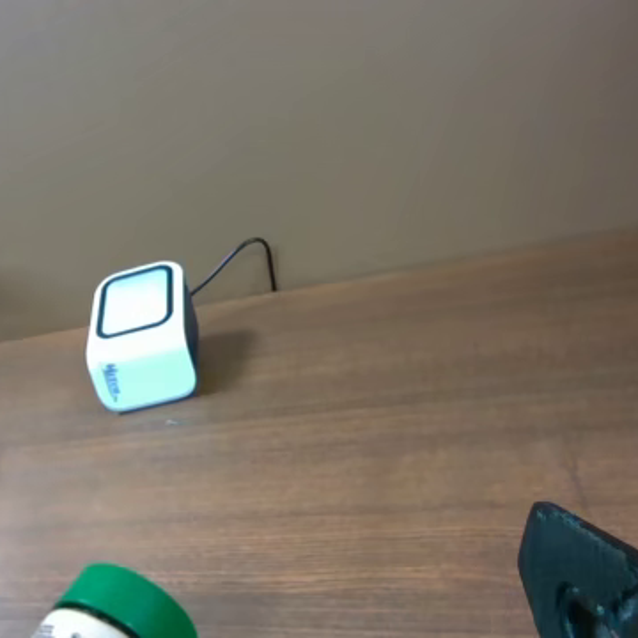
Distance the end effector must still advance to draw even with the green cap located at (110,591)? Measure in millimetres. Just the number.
101
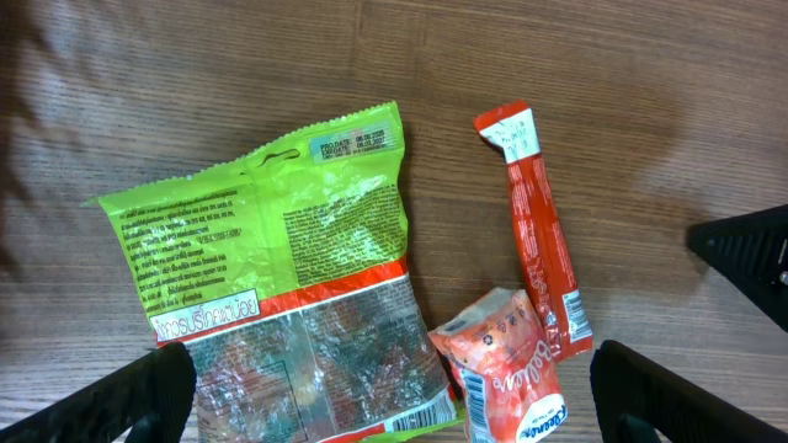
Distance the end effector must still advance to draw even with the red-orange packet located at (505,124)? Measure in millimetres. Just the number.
148
